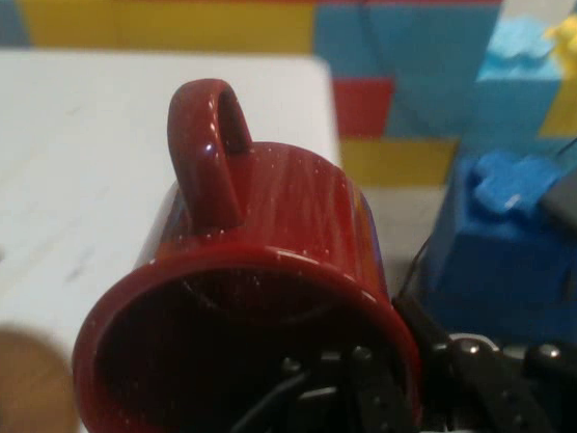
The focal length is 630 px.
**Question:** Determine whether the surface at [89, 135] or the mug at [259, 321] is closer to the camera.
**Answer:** The mug at [259, 321].

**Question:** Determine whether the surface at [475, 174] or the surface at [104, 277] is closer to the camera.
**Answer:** The surface at [104, 277].

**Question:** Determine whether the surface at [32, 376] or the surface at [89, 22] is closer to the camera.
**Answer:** The surface at [32, 376].

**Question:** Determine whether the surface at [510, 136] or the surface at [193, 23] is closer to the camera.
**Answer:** The surface at [193, 23].

